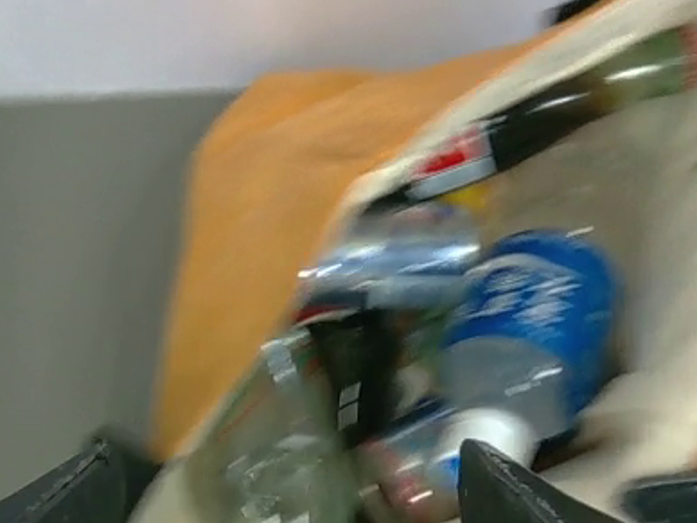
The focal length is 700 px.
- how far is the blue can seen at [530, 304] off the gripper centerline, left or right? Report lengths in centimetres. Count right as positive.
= 10.0
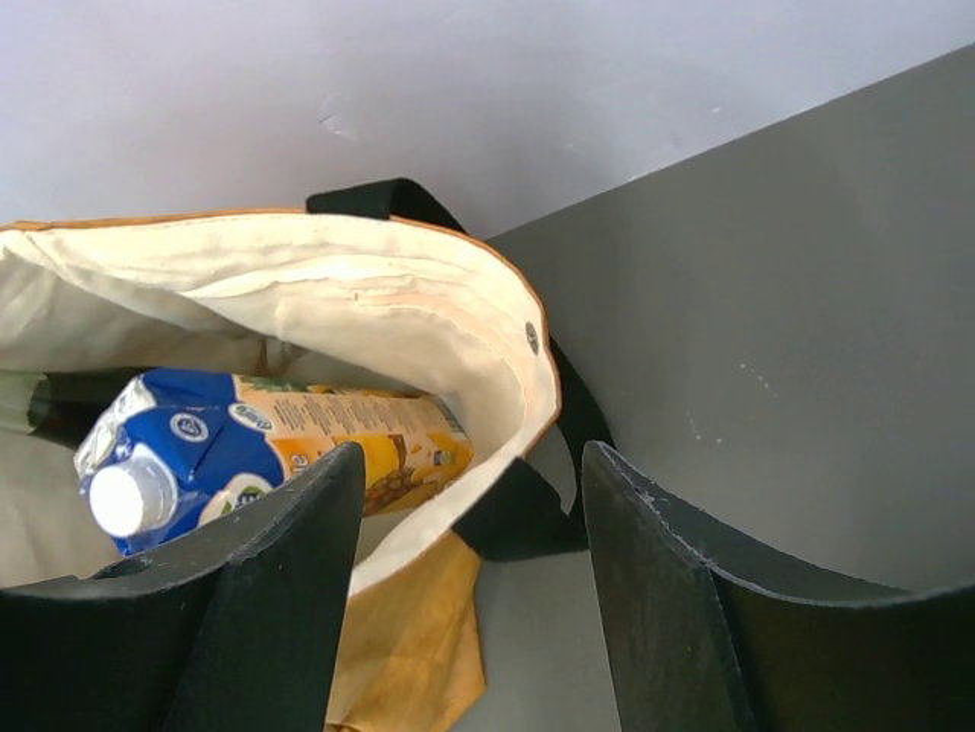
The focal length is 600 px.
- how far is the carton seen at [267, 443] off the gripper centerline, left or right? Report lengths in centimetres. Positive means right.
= -9.9
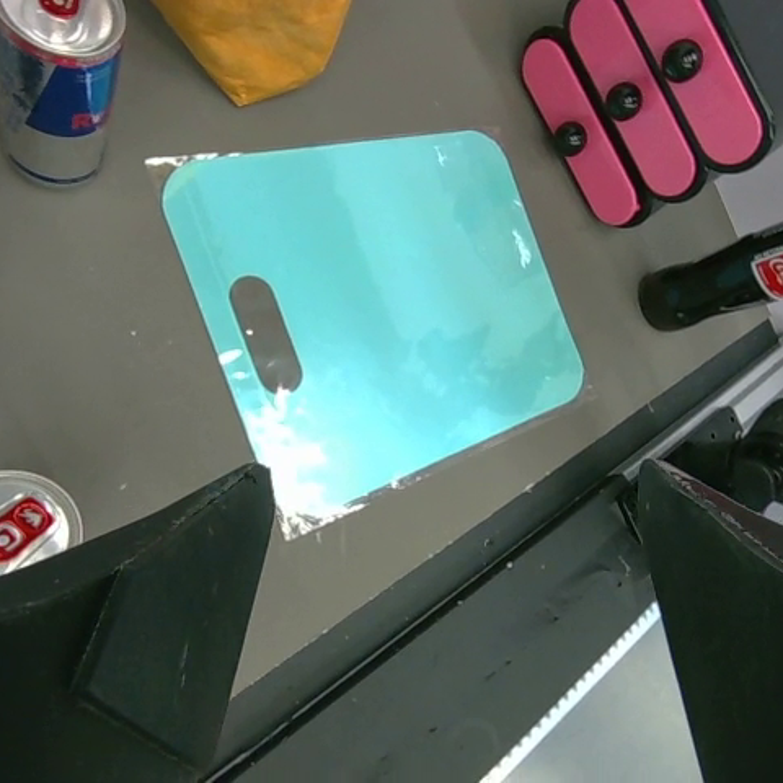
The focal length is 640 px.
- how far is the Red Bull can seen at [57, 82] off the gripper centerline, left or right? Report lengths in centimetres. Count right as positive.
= -18.1
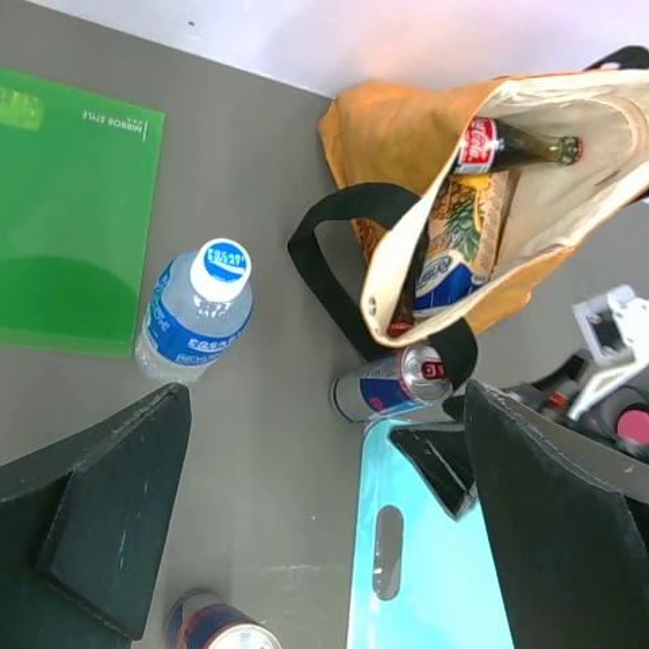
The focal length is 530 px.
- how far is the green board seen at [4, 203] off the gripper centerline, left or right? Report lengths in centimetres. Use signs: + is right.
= -27.4
